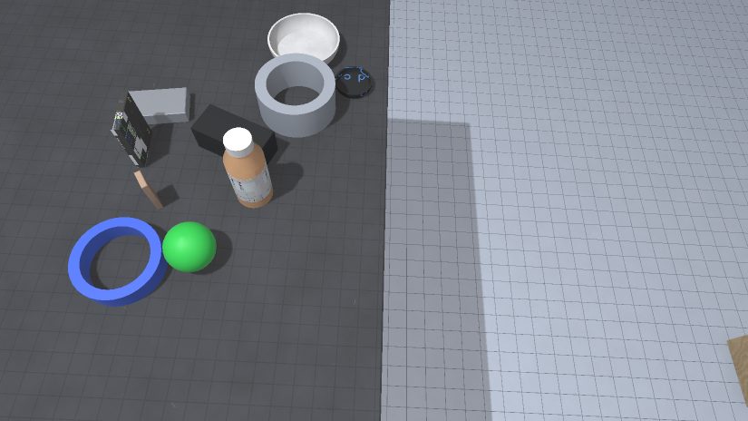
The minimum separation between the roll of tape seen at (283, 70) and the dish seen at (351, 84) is 8 millimetres.
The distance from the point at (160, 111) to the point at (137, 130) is 54 millimetres.
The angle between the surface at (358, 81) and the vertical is 90 deg.
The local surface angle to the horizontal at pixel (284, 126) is 90 deg.
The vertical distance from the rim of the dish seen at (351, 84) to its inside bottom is 9 millimetres.
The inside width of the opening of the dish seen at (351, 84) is 49 millimetres.
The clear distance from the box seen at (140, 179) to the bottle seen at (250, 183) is 90 millimetres.
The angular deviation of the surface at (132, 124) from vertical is 0 deg.
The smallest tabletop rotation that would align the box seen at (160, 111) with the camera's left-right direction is 8 deg.
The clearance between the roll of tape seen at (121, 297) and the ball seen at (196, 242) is 5 millimetres.
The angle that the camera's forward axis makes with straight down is 28 deg.
